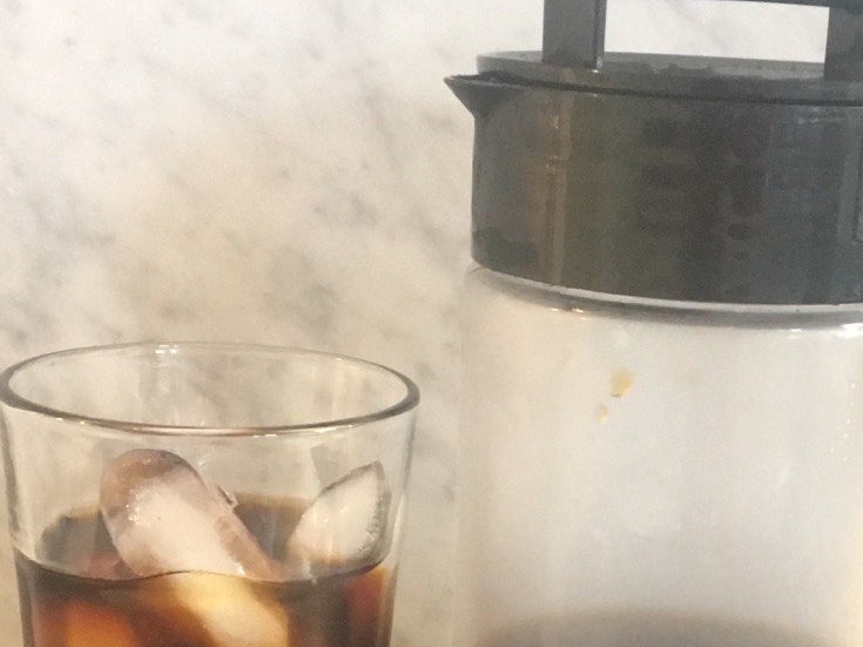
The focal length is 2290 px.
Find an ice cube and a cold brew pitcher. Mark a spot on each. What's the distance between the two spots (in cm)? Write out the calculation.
Ice cube: at (175, 520), depth: about 43.7 cm
Cold brew pitcher: at (736, 518), depth: about 46.6 cm
Gap in the image plane: about 10.9 cm
Depth gap = 46.6 - 43.7 = 2.9 cm
Straight-line distance = sqrt(gap in the image plane^2 + depth gap^2) = sqrt(10.9^2 + 2.9^2) = 11.3 cm
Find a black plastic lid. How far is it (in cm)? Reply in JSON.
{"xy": [715, 154], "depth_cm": 41.9}
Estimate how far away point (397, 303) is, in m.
0.55
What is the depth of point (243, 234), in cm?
54.0
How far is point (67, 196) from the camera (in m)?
0.53
